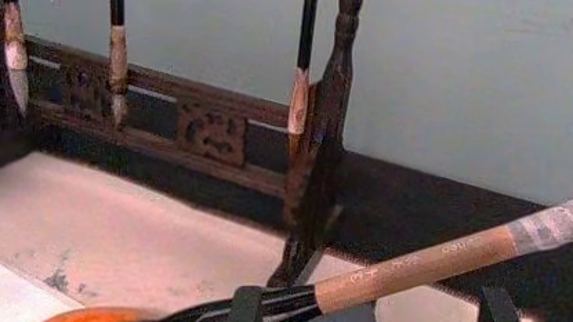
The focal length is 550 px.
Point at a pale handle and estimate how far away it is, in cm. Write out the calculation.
Location: (557, 227)
Edges: (452, 240), (462, 273)
Span in the image = √((462 − 452)² + (273 − 240)²) = 34 px
True span ≈ 1.3 cm
Distance = focal length × true span ÷ span in the image = 550 × 1.3 ÷ 34 = 21.0 cm
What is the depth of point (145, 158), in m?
0.443
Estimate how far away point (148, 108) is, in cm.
53.9
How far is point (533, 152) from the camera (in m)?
0.459
